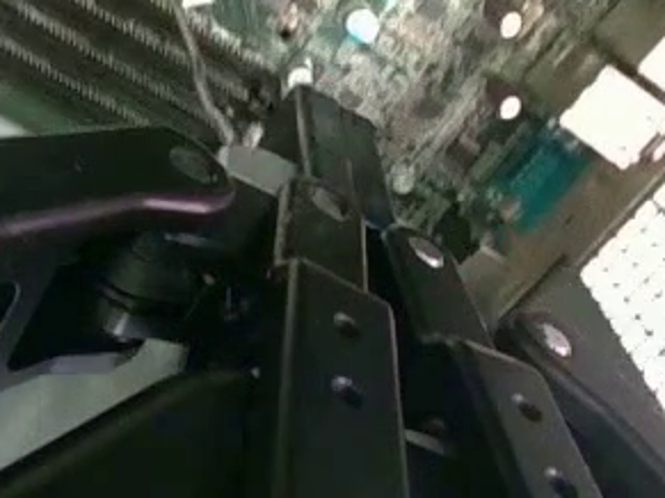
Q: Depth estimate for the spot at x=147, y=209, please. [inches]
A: 4.0 in.
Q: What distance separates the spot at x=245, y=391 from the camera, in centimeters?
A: I'd estimate 8.8 cm.
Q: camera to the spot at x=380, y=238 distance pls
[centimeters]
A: It's 12.8 cm away.
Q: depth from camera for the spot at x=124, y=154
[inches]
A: It's roughly 4.1 in from the lens.
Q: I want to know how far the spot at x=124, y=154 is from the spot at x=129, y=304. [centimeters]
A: The distance is about 1.8 cm.
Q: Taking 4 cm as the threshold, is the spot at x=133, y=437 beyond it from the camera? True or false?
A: True
